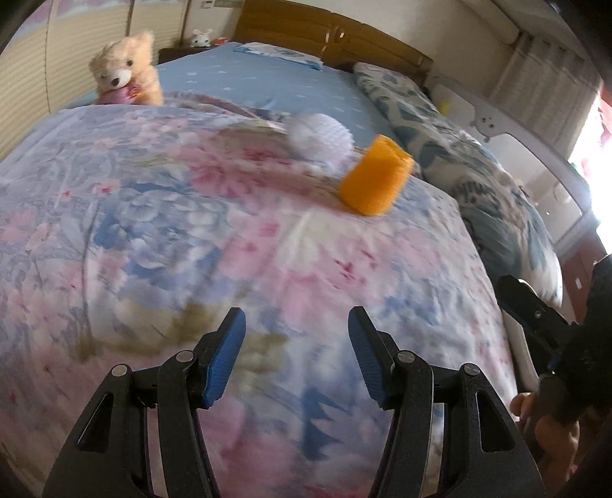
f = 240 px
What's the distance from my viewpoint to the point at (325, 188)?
Approximately 254 millimeters
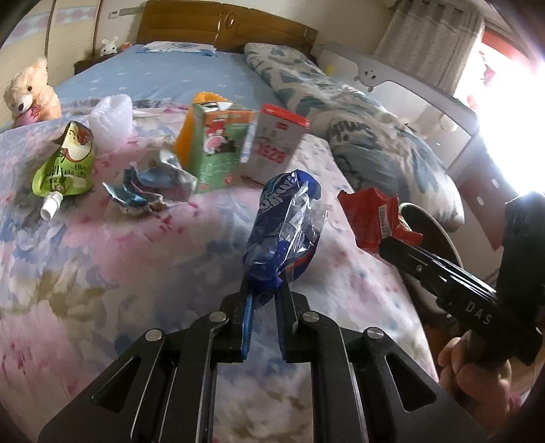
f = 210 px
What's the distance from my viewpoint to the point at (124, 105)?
Approximately 181 millimeters
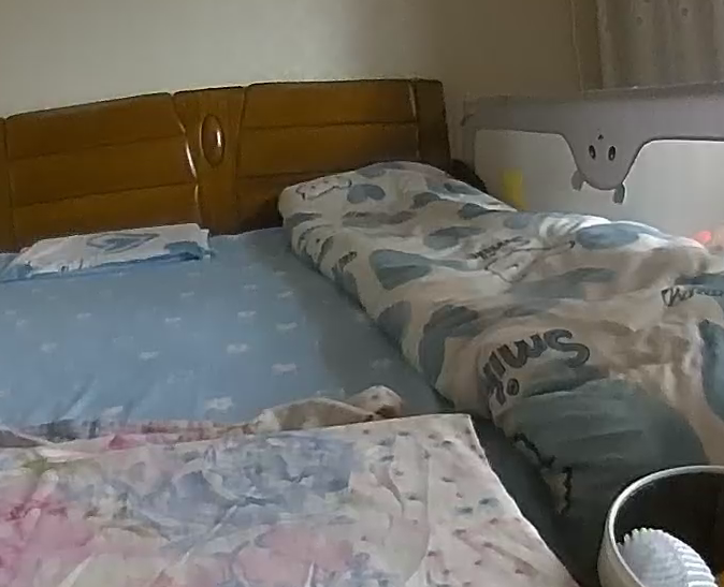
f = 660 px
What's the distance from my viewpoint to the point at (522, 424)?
Approximately 593 millimeters
